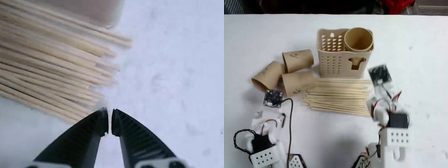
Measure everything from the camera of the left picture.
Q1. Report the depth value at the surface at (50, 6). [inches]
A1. 8.3 in

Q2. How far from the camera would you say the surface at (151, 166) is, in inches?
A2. 3.0 in

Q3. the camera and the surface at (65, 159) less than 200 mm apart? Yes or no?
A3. yes

